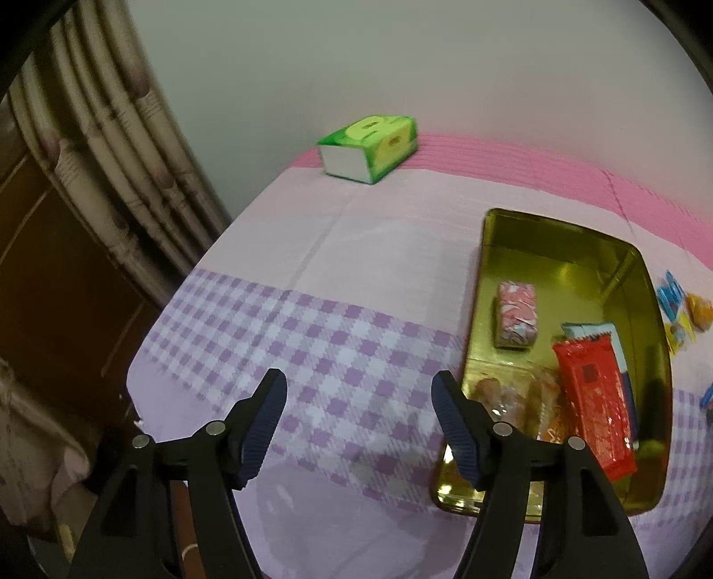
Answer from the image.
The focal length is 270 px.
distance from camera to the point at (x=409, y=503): 5.6 inches
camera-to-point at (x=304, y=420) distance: 7.4 inches
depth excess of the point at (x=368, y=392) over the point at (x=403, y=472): 1.5 inches
